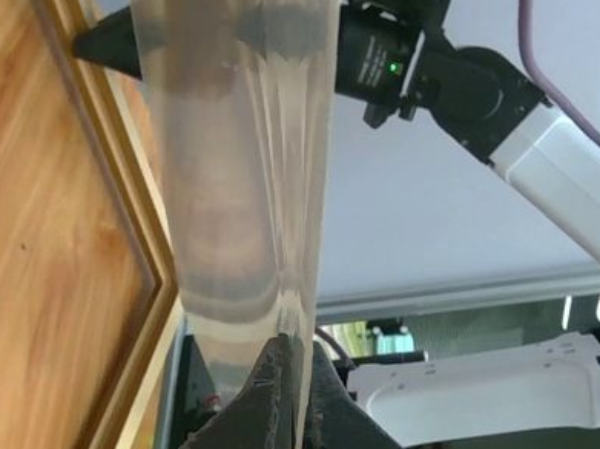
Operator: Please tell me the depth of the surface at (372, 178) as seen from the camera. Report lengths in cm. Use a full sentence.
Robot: Seen from the camera, the surface at (372, 178) lies at a depth of 76.6 cm.
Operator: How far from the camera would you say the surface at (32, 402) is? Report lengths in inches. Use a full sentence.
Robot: In this image, the depth of the surface at (32, 402) is roughly 13.9 in.
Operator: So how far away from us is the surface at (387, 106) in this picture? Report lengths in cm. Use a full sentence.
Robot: The surface at (387, 106) is at a depth of 44.5 cm.
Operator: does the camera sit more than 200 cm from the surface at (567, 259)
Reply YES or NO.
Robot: NO
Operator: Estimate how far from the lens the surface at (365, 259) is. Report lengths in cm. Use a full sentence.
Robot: From the lens, the surface at (365, 259) is about 86.5 cm away.
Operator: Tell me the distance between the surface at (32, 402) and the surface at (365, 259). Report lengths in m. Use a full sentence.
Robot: The direct distance between the surface at (32, 402) and the surface at (365, 259) works out to 0.564 m.
